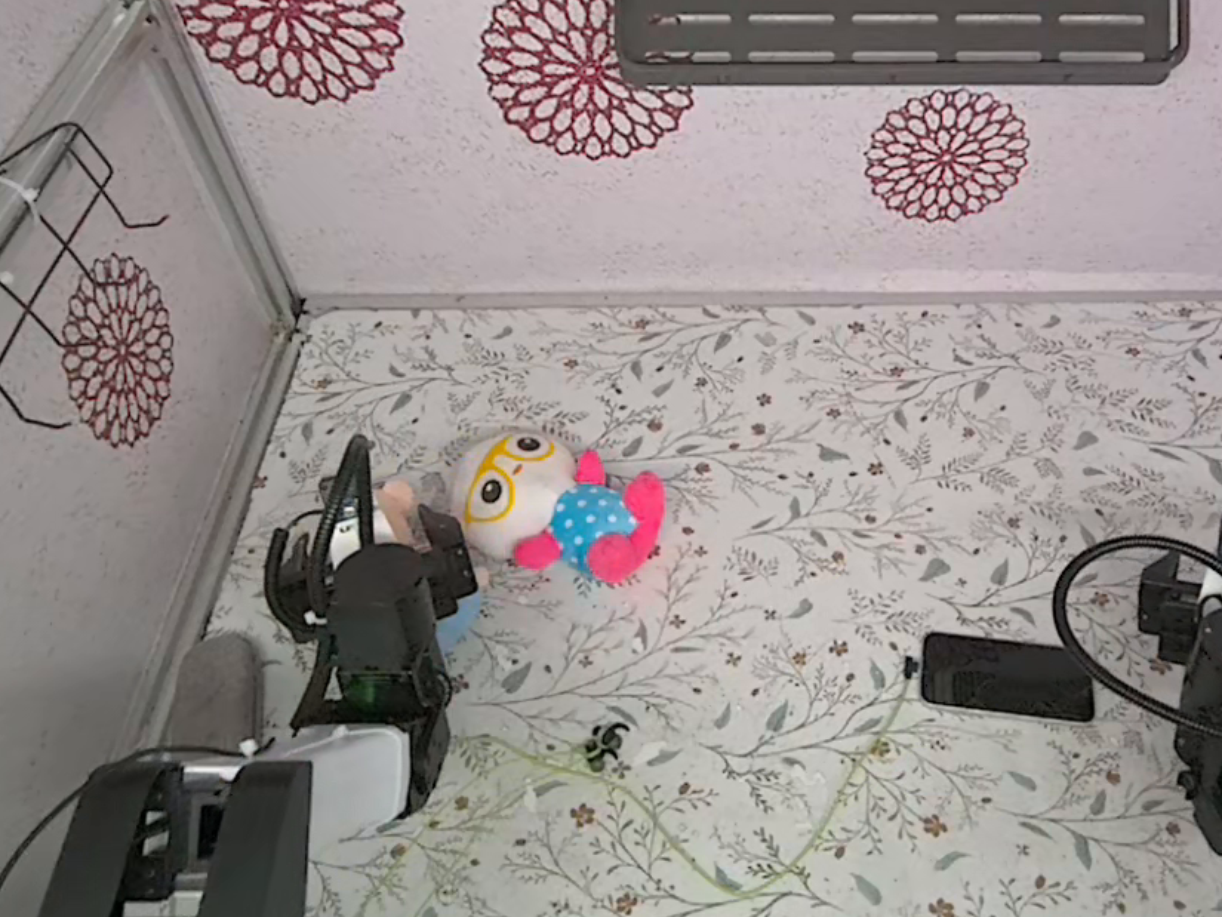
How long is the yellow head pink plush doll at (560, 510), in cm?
18.6
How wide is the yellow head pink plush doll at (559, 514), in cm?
11.2
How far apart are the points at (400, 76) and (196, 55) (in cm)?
18.7
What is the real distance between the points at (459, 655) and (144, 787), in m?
0.489
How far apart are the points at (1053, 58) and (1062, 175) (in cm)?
22.2
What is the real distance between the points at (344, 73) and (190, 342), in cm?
31.0
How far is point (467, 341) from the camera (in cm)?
120.8
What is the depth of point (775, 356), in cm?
119.1
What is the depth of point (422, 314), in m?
1.232
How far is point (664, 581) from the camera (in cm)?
101.3
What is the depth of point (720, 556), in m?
1.030
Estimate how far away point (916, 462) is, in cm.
110.0
